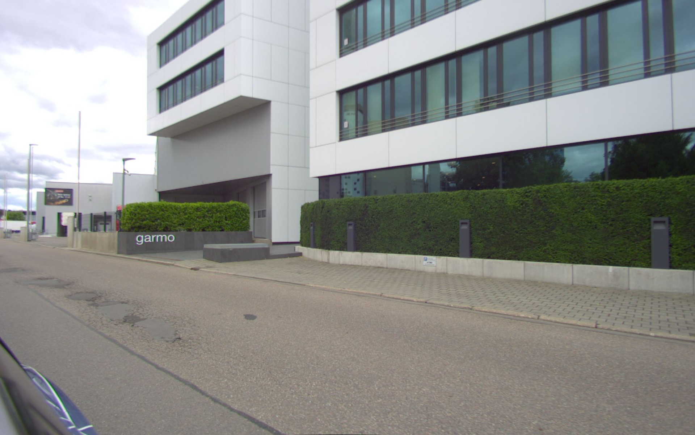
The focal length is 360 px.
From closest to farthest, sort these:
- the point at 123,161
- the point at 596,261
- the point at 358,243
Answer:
the point at 596,261, the point at 358,243, the point at 123,161

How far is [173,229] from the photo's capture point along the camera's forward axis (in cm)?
1874

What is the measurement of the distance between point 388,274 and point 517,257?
3286 millimetres

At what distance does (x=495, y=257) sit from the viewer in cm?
930

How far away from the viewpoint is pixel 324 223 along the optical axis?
13384 millimetres

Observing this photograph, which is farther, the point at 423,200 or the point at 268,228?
the point at 268,228

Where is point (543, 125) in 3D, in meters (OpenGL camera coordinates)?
(5.79, 2.52, -10.38)

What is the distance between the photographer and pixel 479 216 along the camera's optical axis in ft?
31.2

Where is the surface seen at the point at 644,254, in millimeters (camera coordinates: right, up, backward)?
(6111, -756, -7309)

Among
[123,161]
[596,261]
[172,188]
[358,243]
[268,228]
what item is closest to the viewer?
[596,261]

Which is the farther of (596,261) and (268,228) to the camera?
(268,228)

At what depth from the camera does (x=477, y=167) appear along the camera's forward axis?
35.4 m

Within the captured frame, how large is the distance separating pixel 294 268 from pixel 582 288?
25.6 feet

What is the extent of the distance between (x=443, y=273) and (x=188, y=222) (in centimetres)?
1431

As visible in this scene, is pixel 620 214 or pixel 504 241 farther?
pixel 504 241

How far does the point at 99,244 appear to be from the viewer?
20349 mm

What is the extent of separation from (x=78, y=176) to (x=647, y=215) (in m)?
30.6

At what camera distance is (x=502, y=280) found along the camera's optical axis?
8759 mm

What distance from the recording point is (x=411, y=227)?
10.9 metres

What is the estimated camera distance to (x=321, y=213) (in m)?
13.6

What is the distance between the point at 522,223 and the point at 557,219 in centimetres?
74

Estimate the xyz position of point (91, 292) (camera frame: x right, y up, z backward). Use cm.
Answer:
(-565, -166, -812)

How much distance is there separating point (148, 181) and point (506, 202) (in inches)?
2338
